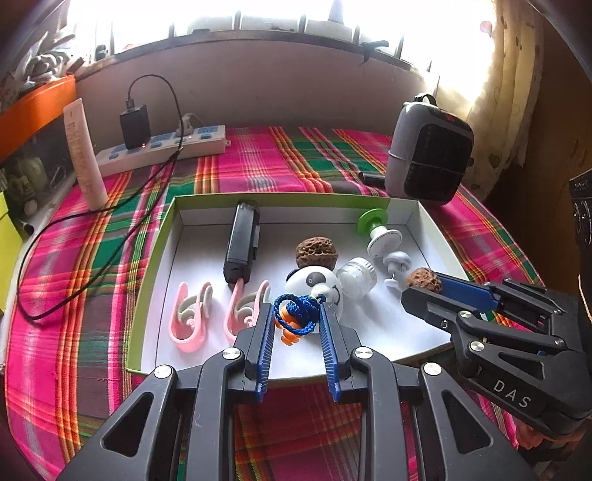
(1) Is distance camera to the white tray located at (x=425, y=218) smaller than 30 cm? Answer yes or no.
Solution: Yes.
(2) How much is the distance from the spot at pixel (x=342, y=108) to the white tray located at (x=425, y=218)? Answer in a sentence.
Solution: I get 40.9 cm.
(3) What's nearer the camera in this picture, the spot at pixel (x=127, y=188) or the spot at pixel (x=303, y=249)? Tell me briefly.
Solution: The spot at pixel (x=303, y=249), I think.
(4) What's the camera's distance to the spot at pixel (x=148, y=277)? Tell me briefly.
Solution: Somewhere near 12.3 cm.
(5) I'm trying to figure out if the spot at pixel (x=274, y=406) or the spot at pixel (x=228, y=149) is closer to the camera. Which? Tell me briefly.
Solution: Going with the spot at pixel (x=274, y=406).
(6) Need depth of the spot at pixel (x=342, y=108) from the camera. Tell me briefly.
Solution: Roughly 46.4 cm from the viewpoint.
